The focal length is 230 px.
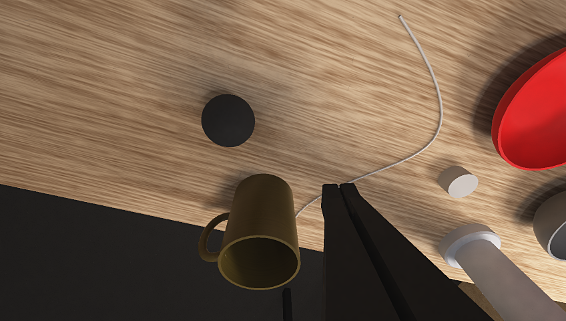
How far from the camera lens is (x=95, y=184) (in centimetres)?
31.2

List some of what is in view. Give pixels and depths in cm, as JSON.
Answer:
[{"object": "bowl", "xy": [534, 117], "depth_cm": 28.2}, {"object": "ball", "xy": [227, 120], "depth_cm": 21.8}, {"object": "cylinder", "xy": [458, 181], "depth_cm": 30.2}, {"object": "mug", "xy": [253, 219], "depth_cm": 23.5}]

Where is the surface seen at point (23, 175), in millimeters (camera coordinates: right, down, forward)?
(-347, 20, 302)

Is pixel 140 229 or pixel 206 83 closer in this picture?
pixel 206 83

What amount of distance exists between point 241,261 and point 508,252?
480 millimetres

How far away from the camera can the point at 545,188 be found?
341mm

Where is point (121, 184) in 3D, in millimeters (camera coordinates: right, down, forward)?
(-224, 34, 314)

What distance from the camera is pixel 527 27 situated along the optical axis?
0.24 m

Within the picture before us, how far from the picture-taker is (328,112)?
274 millimetres

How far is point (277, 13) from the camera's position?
0.22 metres

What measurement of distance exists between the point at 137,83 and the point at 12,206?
1933mm

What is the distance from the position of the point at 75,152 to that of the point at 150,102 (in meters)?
0.13

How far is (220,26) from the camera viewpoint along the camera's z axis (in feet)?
0.75

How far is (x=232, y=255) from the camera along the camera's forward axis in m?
0.27

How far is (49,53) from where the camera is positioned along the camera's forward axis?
23.4cm

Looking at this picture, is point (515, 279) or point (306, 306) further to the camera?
point (306, 306)

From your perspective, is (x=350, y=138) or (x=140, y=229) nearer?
(x=350, y=138)

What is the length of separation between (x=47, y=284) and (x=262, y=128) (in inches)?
100.42
